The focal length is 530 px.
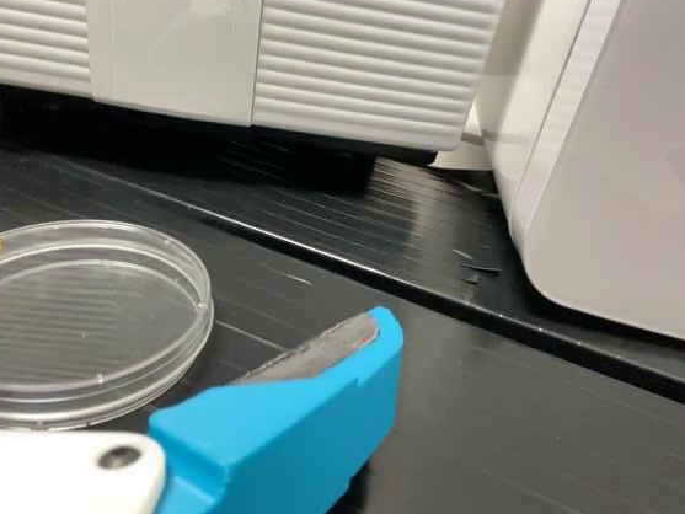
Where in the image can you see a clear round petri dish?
(60, 321)

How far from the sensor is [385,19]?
243 mm

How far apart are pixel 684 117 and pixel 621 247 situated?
0.05m

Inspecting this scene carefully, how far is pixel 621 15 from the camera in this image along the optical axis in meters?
0.18

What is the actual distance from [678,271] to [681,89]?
69 millimetres

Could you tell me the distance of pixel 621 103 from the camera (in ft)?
0.64

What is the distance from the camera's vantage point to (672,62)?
18.4 centimetres

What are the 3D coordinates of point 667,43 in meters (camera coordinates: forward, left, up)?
(0.183, -0.107, 0.070)

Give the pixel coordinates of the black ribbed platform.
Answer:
[522,456]

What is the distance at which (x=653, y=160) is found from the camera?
198 millimetres

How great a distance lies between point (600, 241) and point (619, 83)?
0.06m

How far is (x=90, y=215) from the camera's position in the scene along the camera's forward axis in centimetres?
23.6

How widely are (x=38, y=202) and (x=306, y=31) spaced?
143 millimetres

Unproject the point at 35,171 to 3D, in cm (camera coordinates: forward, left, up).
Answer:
(25.9, 15.0, 4.2)

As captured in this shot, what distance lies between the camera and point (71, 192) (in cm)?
25.0

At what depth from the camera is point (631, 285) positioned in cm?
21.9
